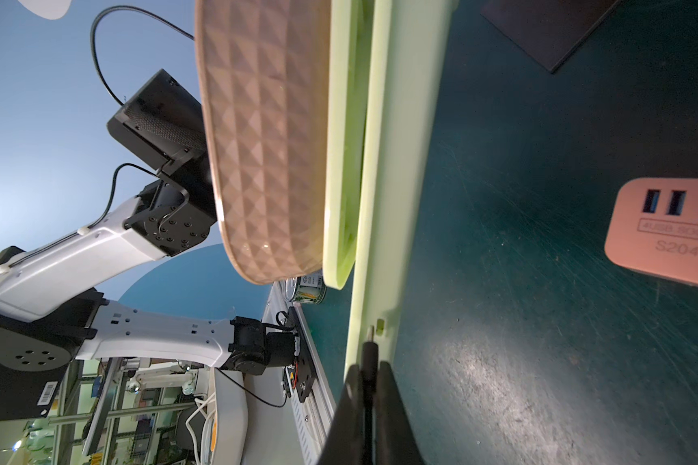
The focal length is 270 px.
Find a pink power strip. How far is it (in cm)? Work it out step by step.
Position in the image: (681, 225)
Opposite edges: (678, 281), (680, 178)
Apparent size = √((680 − 678)² + (281 − 178)²) = 103 px
True size ≈ 5.0 cm
Distance from the camera = focal length × true size / apparent size = 270 × 5.0 / 103 = 13.1 cm
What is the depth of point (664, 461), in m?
0.15
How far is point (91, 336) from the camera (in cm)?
37.5
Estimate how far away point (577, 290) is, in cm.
19.6
